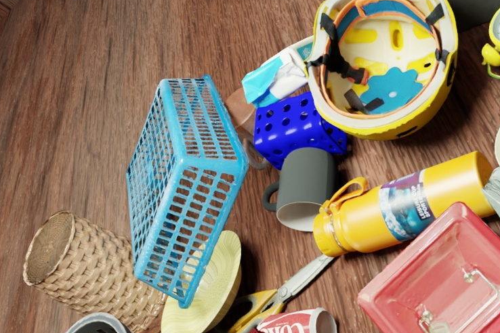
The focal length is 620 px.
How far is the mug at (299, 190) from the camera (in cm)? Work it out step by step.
Opposite edges: (323, 149), (281, 223)
Real span across the view ≈ 12.2 cm
Span in pixels = √((323 - 281)² + (223 - 149)²) = 85 px
Distance = focal length × real span / span in pixels = 620 × 12.2 / 85 = 89.0 cm
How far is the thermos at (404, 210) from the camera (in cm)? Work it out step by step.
Opposite edges: (312, 225), (484, 187)
Real span across the view ≈ 21.8 cm
Span in pixels = √((484 - 312)² + (225 - 187)²) = 176 px
Distance = focal length × real span / span in pixels = 620 × 21.8 / 176 = 76.8 cm
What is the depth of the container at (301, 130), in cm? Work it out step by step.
Opposite edges: (256, 149), (341, 130)
Real span across the view ≈ 13.0 cm
Span in pixels = √((341 - 256)² + (149 - 130)²) = 87 px
Distance = focal length × real span / span in pixels = 620 × 13.0 / 87 = 92.6 cm
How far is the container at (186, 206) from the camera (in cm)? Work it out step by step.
Opposite edges: (211, 79), (139, 280)
Real span across the view ≈ 34.2 cm
Span in pixels = √((211 - 139)² + (280 - 79)²) = 214 px
Distance = focal length × real span / span in pixels = 620 × 34.2 / 214 = 99.1 cm
